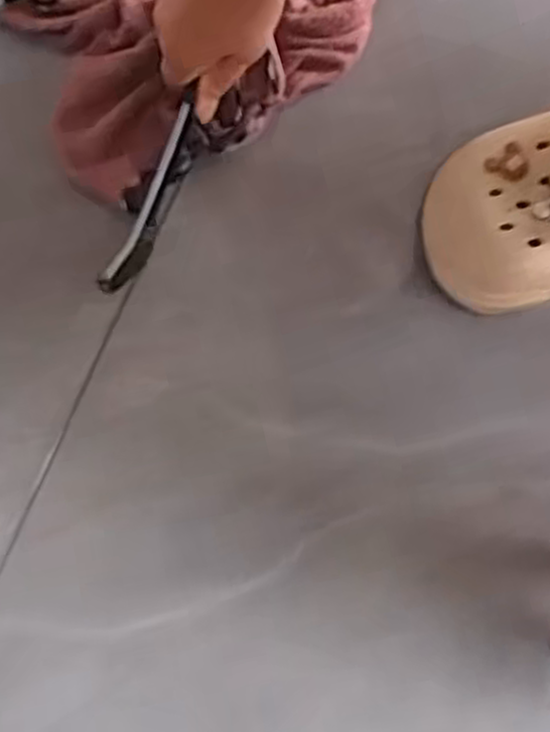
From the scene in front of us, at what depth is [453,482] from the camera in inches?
18.14

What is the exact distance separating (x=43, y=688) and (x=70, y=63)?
1.240 feet

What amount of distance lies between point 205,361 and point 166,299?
0.151ft

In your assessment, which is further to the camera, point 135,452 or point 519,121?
point 519,121

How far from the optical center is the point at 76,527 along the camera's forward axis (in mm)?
437

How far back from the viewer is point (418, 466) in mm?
463

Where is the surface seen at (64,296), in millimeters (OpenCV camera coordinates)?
(-129, -42, 474)

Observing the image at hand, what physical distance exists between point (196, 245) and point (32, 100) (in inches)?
5.76

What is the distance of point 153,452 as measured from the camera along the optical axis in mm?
456

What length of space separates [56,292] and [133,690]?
9.24 inches

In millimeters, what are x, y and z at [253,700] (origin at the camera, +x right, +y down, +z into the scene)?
(-12, 181, 422)

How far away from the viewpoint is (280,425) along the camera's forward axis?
18.28 inches

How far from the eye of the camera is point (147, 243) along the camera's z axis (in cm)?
48.5

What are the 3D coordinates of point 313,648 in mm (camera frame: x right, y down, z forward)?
(21, 156, 432)

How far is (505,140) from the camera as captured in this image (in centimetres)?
48.0

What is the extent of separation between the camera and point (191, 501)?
449 mm

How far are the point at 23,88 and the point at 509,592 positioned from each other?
1.405ft

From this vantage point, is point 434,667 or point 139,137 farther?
point 139,137

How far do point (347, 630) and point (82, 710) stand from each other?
15.0cm

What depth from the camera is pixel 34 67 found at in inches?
19.92
